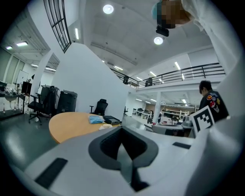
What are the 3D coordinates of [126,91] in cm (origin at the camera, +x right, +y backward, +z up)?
(23.2, -323.3, 35.6)

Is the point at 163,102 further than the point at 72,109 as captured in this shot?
Yes

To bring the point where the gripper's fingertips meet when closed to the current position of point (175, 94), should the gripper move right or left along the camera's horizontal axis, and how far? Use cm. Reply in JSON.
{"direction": "right", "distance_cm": 372.8}

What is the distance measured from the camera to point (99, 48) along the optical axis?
171.15 inches

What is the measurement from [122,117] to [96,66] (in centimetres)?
291.2

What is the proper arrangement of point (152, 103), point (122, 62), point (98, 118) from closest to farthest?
point (98, 118) → point (122, 62) → point (152, 103)

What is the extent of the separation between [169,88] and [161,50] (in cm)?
306.9

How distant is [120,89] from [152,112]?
6.17 metres

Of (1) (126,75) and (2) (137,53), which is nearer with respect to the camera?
(2) (137,53)

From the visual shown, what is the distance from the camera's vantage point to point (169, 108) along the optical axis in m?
5.84

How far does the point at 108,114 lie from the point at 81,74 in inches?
88.52

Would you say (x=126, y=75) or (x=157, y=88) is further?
(x=126, y=75)

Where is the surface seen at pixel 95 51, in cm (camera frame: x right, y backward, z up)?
(-281.7, -467.3, 485.8)

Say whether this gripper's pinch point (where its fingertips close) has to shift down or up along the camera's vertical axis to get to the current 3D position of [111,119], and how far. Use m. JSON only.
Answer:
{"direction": "down", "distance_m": 0.314}

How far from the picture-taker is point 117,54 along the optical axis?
15.967ft

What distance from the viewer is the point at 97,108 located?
2365mm

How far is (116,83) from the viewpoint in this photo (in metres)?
2.92

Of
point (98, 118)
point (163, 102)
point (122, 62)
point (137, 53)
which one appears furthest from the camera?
point (122, 62)

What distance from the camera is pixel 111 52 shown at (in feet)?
15.57

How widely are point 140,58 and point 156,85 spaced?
11.741ft

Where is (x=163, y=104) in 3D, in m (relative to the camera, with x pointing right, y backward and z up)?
(2.465, -3.057, -0.383)

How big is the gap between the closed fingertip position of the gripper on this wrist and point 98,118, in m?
0.84

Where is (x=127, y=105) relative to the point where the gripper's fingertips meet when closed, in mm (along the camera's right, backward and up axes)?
(540, -5853, -729)

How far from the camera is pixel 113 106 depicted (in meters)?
2.88

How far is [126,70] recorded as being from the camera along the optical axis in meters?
7.17

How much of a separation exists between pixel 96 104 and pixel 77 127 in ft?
6.97

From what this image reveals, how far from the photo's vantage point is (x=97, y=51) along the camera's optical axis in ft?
15.56
